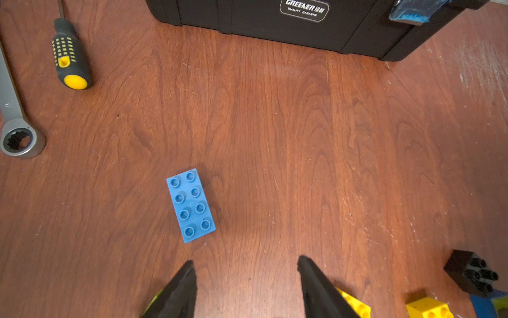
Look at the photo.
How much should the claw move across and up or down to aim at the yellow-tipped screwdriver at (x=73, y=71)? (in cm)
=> 18.9 centimetres left and 8.3 centimetres up, then it's aligned.
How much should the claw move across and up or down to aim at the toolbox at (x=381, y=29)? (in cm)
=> 16.7 centimetres right and 12.6 centimetres up, then it's aligned.
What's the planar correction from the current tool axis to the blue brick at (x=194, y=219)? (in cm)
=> To line the gripper up with the blue brick at (x=194, y=219) in its own frame, it should move 5.5 centimetres left and 3.8 centimetres down.
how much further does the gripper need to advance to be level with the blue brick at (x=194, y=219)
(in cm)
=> Still 6.9 centimetres.
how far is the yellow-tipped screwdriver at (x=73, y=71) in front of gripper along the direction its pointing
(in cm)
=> Approximately 14.6 centimetres.
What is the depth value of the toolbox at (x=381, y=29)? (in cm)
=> About 22.7 centimetres.
